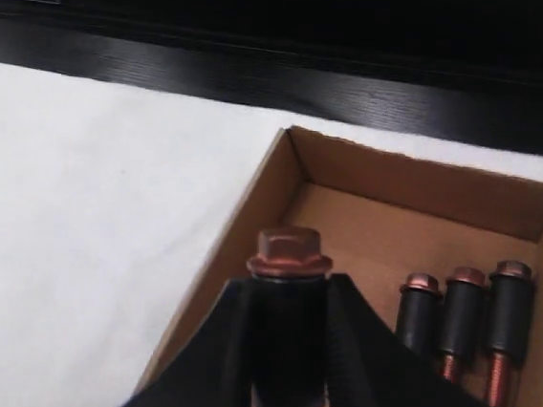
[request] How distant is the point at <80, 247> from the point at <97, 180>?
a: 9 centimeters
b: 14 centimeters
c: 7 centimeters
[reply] c
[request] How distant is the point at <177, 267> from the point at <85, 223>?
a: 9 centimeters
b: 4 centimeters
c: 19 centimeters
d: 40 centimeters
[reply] a
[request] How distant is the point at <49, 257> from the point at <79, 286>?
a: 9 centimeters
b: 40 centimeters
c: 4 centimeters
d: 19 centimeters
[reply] c
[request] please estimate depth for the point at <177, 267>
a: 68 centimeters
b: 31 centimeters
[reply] b
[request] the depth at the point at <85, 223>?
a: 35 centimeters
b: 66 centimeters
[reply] a
